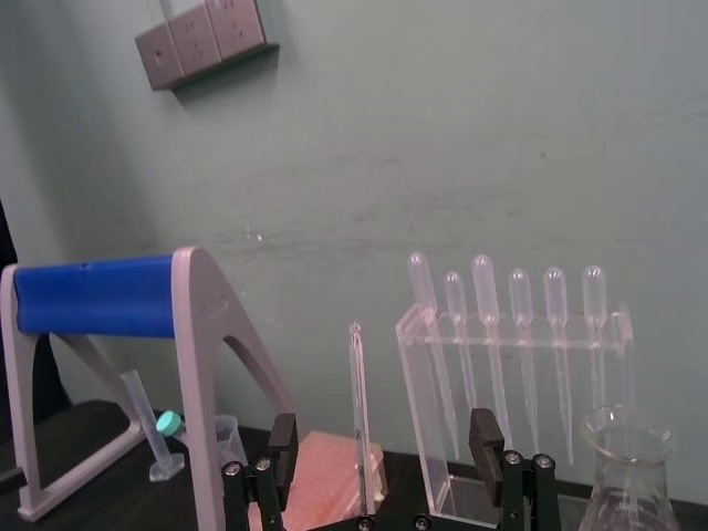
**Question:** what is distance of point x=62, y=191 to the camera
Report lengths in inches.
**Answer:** 41.1 inches

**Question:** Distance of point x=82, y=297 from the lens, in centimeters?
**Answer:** 41.8 centimeters

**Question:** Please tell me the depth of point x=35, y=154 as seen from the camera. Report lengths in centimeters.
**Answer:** 103.8 centimeters

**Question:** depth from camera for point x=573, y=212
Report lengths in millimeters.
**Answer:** 551 millimeters

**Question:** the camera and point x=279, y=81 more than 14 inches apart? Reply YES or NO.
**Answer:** YES

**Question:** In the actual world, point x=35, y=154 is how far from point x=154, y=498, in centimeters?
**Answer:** 94.6 centimeters

